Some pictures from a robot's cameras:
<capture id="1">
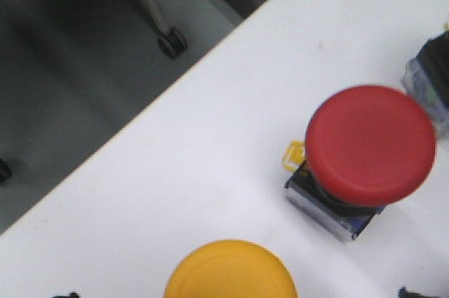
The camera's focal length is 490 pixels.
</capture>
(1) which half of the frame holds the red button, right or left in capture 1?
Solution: right
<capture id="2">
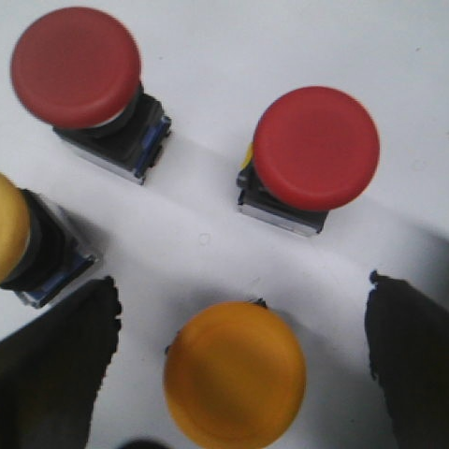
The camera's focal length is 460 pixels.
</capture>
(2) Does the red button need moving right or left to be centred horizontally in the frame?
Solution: left
